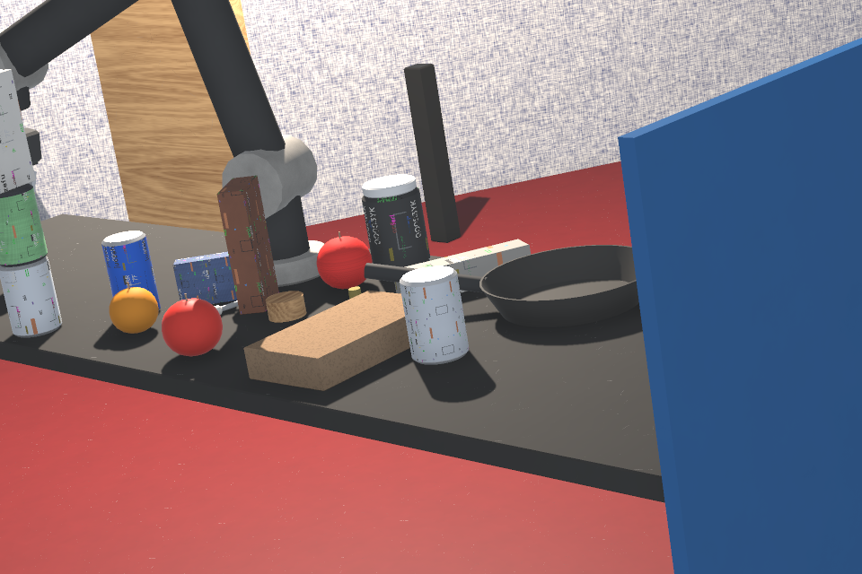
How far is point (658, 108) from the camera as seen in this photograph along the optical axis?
19.861ft

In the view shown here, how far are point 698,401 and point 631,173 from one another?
10.13 inches

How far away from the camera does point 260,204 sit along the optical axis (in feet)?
9.00

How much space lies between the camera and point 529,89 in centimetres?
594.1

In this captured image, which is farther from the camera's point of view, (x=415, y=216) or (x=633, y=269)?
(x=415, y=216)

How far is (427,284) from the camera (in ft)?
7.65

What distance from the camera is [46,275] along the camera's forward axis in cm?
276.3

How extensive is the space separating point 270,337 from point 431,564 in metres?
1.03

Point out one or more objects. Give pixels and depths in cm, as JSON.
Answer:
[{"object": "box", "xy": [248, 243], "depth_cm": 267.9}]

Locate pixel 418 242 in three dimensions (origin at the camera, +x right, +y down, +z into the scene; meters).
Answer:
(-0.018, -0.066, 2.785)

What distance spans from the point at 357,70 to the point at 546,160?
2.249ft

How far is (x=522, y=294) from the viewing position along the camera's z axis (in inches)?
101.66

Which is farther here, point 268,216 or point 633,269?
point 268,216

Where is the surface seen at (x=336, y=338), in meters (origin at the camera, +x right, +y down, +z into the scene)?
(-0.121, 0.066, 2.389)

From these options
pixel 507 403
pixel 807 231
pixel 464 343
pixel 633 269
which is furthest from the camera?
pixel 633 269

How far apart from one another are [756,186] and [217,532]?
1954 millimetres

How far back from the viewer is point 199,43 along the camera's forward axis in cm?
277.1

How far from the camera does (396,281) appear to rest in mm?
2578
